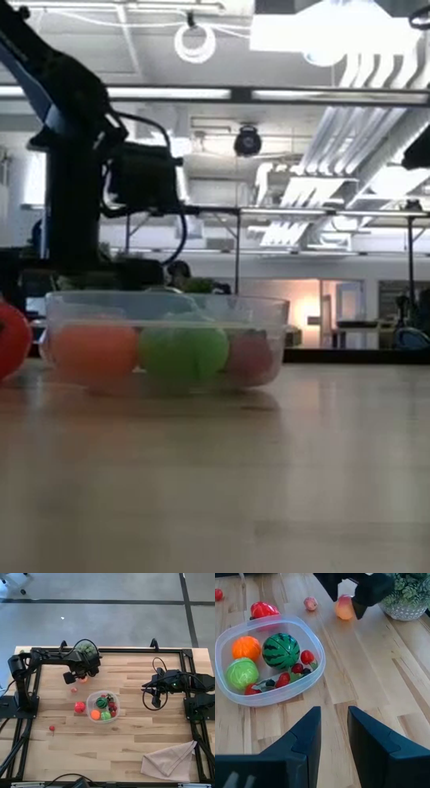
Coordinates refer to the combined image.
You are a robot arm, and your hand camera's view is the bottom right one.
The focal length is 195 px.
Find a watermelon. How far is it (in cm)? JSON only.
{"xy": [280, 649], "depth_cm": 30.3}
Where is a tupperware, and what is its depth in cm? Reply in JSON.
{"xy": [256, 673], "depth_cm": 30.8}
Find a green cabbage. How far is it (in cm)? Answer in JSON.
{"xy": [241, 672], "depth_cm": 29.5}
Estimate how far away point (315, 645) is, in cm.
34.2
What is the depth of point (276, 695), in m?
0.280
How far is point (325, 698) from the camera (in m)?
0.322
